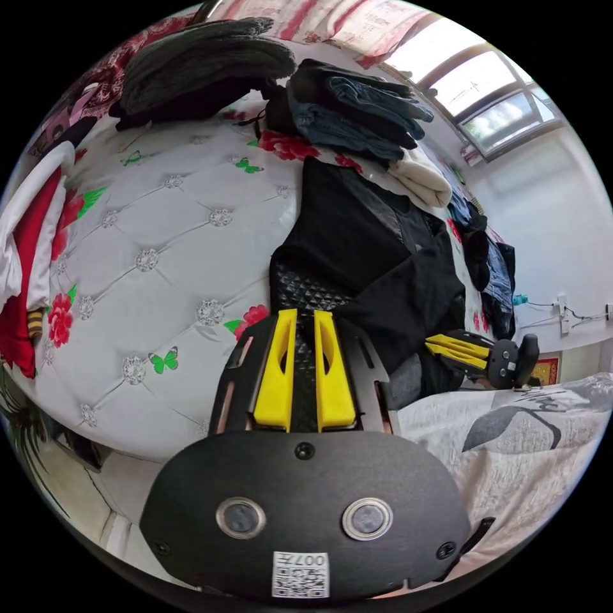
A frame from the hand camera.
Given 0.5 m, is the white flowered bed near (x=166, y=255) nearer the camera than that? Yes or no?
yes
Verify: the black long sleeve near (x=358, y=249) has smaller depth from the camera than the cream garment near (x=421, y=182). Yes or no?
yes
I want the one farther from the camera, pixel (x=230, y=174) or pixel (x=414, y=164).
pixel (x=414, y=164)
Where along the depth axis is pixel (x=256, y=285), counting from the camera?
approximately 0.229 m
Can you tell if pixel (x=153, y=253) is closer to the camera than pixel (x=325, y=184)? Yes or no?
yes
Give me the range from the camera to pixel (x=247, y=375).
approximately 0.075 m
What's the distance to pixel (x=334, y=249) from the camera position?
approximately 0.262 m
